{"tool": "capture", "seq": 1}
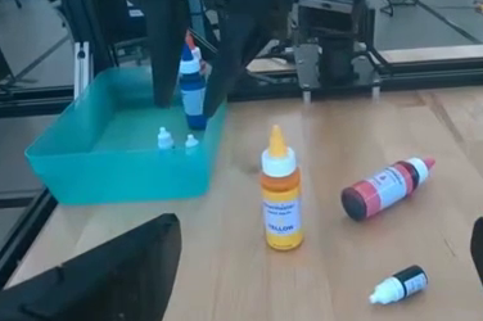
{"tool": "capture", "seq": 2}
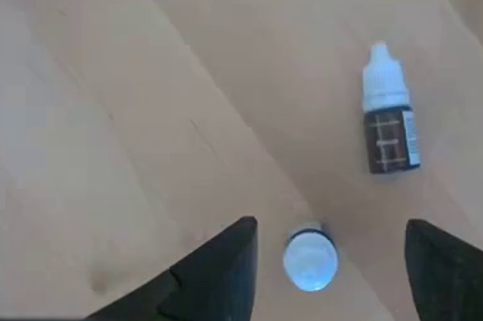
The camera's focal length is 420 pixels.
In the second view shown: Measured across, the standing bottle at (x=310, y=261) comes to 2 centimetres.
